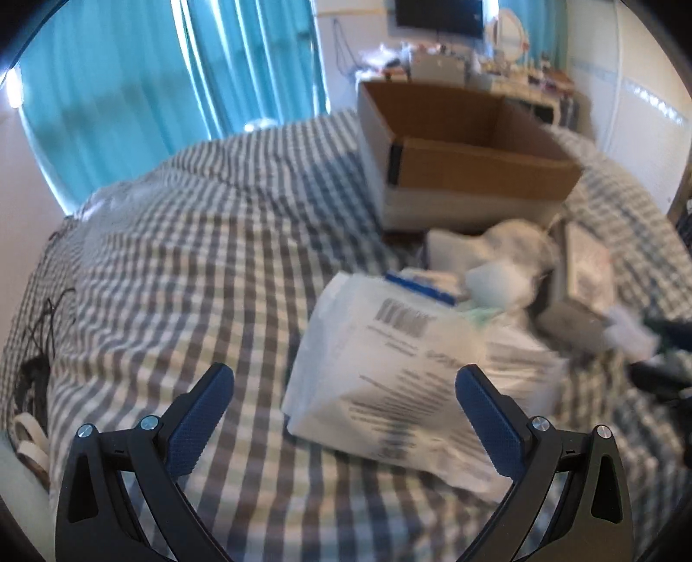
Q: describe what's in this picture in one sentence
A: A two-fingered gripper with blue pads reaches over a bed with a checkered cover, where a white printed bag, a cardboard box and some other clutter are lying, with curtains and a desk in the background.
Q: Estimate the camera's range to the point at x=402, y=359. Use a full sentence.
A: The point at x=402, y=359 appears at a camera distance of 4.7in.
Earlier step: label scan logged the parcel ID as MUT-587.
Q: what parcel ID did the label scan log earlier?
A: MUT-587
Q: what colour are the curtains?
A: turquoise blue
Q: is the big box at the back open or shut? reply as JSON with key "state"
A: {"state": "open"}
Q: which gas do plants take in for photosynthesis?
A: carbon dioxide
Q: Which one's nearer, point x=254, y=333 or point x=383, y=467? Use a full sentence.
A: Checking point x=254, y=333 against point x=383, y=467, the one with less depth is point x=383, y=467.
